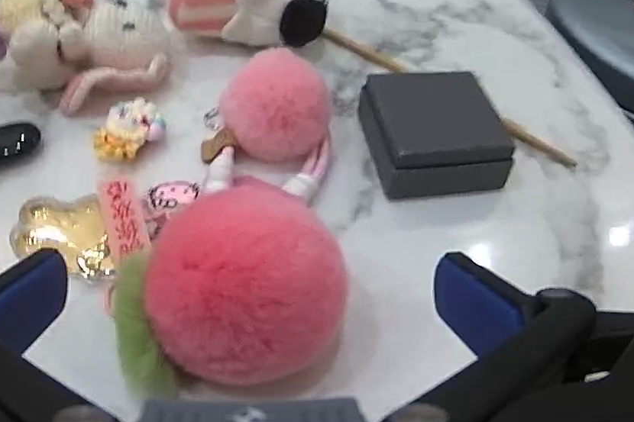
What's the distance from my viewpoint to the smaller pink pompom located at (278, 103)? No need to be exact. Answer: Looks like 30 centimetres.
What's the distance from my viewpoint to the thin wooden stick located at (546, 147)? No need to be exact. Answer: Looks like 32 centimetres.
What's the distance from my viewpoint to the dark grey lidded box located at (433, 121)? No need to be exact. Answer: Looks like 30 centimetres.
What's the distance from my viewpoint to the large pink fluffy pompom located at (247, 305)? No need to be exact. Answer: Looks like 19 centimetres.
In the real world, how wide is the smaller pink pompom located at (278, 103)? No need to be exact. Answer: 6 centimetres, roughly.
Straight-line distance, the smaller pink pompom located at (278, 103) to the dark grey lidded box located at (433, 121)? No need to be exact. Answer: Looks like 8 centimetres.
